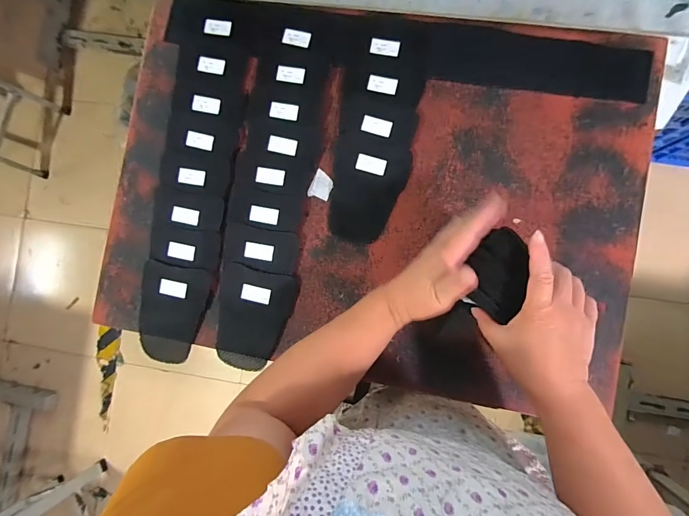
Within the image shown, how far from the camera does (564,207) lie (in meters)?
0.464

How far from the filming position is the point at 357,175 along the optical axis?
1.605ft

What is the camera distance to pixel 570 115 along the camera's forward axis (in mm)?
469

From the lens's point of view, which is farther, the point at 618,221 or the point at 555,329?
the point at 618,221

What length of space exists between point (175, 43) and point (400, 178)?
0.386 m

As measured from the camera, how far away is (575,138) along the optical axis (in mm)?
465

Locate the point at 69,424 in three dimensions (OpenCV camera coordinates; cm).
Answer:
(-106.1, 64.3, 138.8)

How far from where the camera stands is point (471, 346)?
18.11 inches

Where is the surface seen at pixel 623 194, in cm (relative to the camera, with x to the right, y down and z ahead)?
(35.1, -8.0, 45.4)

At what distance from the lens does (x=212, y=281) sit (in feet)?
1.656

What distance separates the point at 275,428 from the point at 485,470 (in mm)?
195

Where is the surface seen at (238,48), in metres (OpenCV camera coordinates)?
(-0.152, -0.299, 0.515)

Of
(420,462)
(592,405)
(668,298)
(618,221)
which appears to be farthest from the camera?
(668,298)

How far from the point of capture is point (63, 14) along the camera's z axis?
1.397 meters

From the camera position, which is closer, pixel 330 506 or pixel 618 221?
pixel 330 506

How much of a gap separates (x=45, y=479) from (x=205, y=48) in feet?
5.535

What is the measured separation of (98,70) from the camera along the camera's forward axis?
143.3 centimetres

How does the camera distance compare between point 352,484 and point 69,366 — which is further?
point 69,366

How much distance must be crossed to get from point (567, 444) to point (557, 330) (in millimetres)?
101

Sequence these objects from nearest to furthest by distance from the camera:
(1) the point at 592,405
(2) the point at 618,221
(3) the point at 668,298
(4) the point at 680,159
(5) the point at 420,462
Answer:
(5) the point at 420,462 < (1) the point at 592,405 < (2) the point at 618,221 < (4) the point at 680,159 < (3) the point at 668,298

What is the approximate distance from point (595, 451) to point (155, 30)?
0.744 metres

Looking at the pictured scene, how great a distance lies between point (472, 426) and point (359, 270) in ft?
0.793

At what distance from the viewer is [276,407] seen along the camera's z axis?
0.366m
